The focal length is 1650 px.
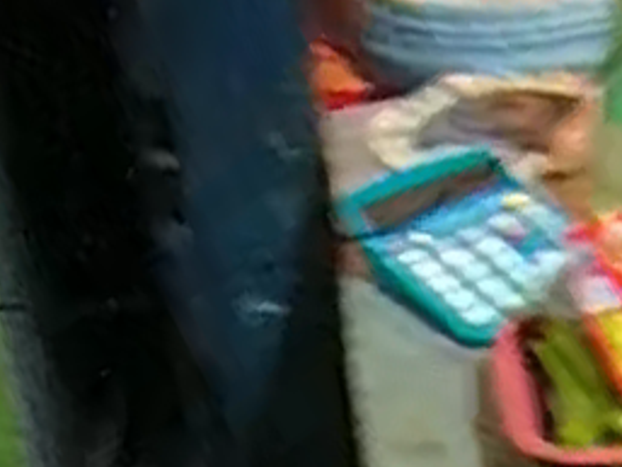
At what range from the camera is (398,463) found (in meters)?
0.830

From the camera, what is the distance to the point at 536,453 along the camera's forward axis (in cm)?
74.6

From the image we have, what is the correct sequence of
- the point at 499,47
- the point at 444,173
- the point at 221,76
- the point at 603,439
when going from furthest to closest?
the point at 499,47, the point at 221,76, the point at 444,173, the point at 603,439

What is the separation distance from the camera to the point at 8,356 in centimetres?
119.0

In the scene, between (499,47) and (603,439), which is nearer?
(603,439)

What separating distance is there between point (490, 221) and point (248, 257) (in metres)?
0.283

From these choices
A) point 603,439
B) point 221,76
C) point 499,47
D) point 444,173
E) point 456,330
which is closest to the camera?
point 603,439

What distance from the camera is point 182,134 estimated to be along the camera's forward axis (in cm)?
114.7

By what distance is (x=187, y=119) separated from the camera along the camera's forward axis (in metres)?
1.145

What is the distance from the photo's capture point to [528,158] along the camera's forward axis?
1138 millimetres

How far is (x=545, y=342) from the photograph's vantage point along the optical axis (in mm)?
803

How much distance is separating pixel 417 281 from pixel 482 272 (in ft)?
0.126

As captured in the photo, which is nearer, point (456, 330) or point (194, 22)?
point (456, 330)

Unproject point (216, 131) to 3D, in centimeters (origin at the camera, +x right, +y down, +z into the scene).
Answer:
(-6.6, -7.1, 116.1)

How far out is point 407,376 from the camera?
2.896ft

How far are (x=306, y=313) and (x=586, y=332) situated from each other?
1.645 ft

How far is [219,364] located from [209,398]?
0.118 feet

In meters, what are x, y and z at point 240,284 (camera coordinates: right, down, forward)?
(-0.052, 0.038, 1.231)

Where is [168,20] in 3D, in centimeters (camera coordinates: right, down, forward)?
(-9.6, -14.4, 111.8)

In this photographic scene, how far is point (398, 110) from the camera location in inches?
45.94

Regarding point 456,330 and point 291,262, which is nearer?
point 456,330

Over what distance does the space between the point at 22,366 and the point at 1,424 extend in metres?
0.062

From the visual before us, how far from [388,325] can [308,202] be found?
1.013 ft
